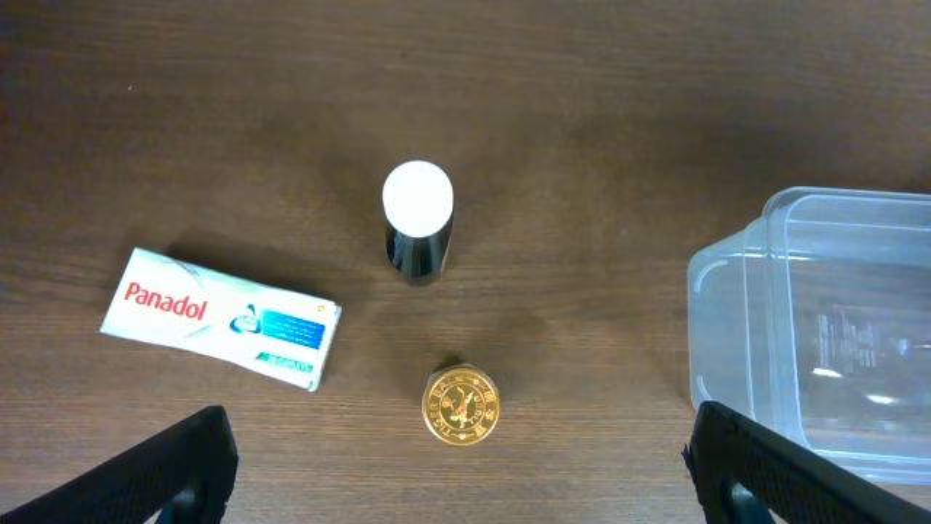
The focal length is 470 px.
The left/right gap between the gripper fingers and the white cap seen at (418, 219) measures 0.8 inches left.
Between the gold-lidded jar seen at (461, 405) and the Panadol box seen at (220, 316), the end-of-arm tool is nearest to the gold-lidded jar.
The forward distance from the fingertips along the gripper's pointing direction to the white cap seen at (418, 219) is 4.7 inches.
